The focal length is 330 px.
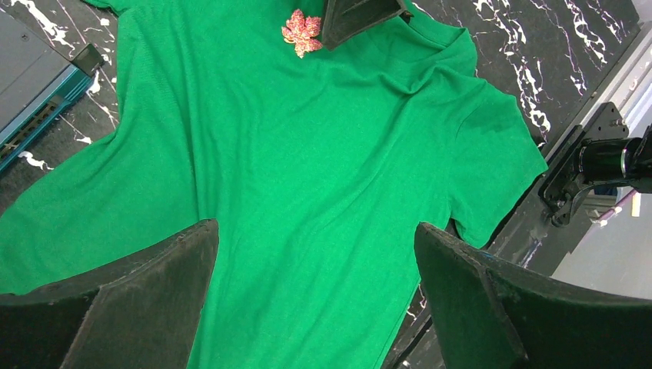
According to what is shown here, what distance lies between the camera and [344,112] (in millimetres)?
356

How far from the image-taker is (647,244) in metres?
0.557

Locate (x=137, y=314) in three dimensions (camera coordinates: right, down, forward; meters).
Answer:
(-0.047, 0.033, 0.084)

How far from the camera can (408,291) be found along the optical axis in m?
0.394

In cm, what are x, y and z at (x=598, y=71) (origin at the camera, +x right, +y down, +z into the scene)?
(42.3, -17.6, 49.8)

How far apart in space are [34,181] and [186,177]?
11.7 centimetres

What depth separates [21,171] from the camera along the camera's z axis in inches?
10.50

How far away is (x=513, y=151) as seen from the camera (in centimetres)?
44.0

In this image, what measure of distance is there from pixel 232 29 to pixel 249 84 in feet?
0.171

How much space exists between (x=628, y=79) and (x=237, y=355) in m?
0.693

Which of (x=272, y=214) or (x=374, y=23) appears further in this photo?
(x=272, y=214)

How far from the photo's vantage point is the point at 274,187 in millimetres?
334

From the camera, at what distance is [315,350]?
0.356m

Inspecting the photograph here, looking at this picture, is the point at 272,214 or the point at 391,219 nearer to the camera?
the point at 272,214

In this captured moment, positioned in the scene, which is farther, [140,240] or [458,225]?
[458,225]

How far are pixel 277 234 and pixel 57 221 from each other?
18.6 cm

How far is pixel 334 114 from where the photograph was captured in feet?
1.157

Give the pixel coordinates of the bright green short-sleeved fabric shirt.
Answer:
(307, 154)
